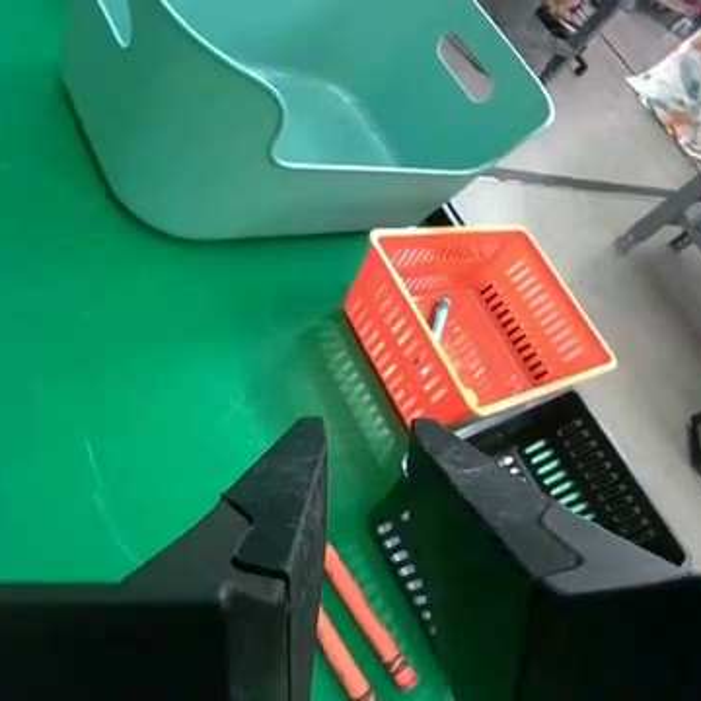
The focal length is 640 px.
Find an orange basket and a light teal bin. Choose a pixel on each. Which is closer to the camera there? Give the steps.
Orange basket: at (520, 347), depth ≈ 43.4 cm
Light teal bin: at (281, 117), depth ≈ 26.1 cm
Depths: 26.1 < 43.4
Closer to the camera: light teal bin
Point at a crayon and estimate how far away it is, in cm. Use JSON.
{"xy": [343, 581], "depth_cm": 27.6}
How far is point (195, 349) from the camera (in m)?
0.310
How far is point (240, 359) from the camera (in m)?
0.321
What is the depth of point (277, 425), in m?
0.310
